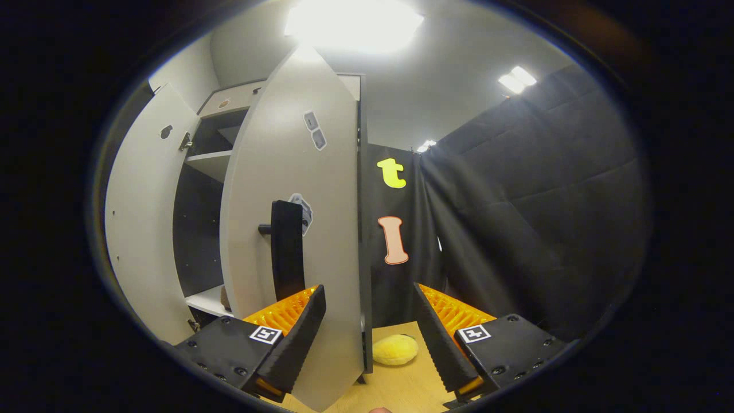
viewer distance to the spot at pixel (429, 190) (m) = 1.264
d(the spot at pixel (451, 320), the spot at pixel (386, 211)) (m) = 1.065
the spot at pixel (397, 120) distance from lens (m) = 1.335
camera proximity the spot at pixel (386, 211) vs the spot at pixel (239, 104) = spot at pixel (239, 104)
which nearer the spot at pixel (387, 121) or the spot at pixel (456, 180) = spot at pixel (456, 180)
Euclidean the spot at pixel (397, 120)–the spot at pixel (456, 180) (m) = 0.771
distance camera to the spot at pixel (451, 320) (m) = 0.083
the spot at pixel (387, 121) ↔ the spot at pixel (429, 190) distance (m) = 0.726
